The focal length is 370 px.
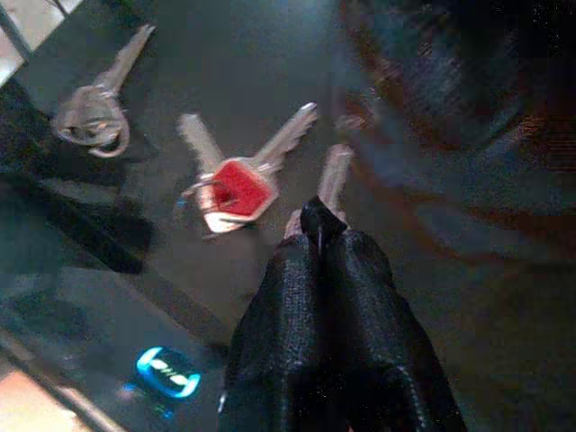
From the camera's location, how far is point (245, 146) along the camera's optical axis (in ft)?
0.438

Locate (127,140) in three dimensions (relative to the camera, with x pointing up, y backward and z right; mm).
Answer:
(27, -136, -60)

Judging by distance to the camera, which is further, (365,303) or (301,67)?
(301,67)

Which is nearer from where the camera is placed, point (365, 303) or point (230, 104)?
point (365, 303)

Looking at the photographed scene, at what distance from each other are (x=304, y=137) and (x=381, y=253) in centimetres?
6.5

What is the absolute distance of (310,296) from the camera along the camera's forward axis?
0.063 m

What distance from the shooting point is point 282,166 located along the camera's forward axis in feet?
0.431

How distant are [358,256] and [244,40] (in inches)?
4.34

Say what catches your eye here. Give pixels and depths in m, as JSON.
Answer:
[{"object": "keys", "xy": [236, 184], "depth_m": 0.126}]

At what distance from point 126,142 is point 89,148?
0.042 ft

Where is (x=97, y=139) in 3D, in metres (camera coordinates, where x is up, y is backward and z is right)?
(0.026, -0.132, -0.069)

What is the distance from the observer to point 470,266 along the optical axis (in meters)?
0.119

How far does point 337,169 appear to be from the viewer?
0.131 meters

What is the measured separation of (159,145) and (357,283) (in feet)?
0.328

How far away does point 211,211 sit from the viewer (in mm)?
124

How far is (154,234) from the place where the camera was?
128 millimetres

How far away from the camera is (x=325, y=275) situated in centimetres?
7.4
